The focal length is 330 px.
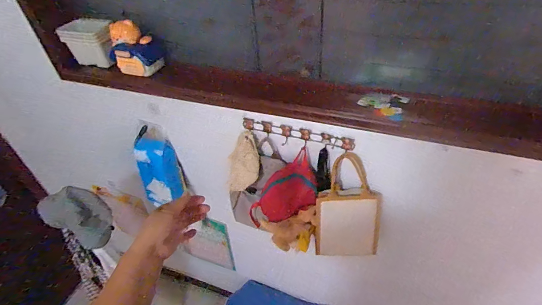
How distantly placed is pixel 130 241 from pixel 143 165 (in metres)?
0.43

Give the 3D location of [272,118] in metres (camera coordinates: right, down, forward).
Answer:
(0.004, -0.128, 1.229)

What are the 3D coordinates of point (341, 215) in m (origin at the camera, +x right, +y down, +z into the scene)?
(0.285, 0.256, 1.328)

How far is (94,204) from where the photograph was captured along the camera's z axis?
126.3cm

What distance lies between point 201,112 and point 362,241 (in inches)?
36.49

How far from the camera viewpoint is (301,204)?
1302 mm

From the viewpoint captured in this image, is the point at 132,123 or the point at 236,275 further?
the point at 236,275

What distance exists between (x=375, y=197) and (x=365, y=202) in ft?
0.15

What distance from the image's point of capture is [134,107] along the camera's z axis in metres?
1.36

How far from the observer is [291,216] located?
132.9cm

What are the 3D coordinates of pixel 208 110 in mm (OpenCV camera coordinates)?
(-298, -202, 1553)

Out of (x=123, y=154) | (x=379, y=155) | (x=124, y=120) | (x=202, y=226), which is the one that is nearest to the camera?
(x=379, y=155)

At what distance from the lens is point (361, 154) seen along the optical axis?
1191mm

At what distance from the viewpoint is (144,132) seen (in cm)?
146.3

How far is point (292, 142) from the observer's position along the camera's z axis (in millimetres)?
1235

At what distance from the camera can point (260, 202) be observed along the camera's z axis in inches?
53.64

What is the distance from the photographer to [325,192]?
1.26m

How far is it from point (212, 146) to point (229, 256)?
2.454 feet

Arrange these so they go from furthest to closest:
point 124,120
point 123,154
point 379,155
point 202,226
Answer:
point 202,226 > point 123,154 > point 124,120 > point 379,155

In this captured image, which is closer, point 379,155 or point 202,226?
point 379,155

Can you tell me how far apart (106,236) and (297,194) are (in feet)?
2.66

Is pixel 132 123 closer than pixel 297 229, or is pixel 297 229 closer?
pixel 297 229

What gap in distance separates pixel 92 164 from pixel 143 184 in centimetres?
25.0
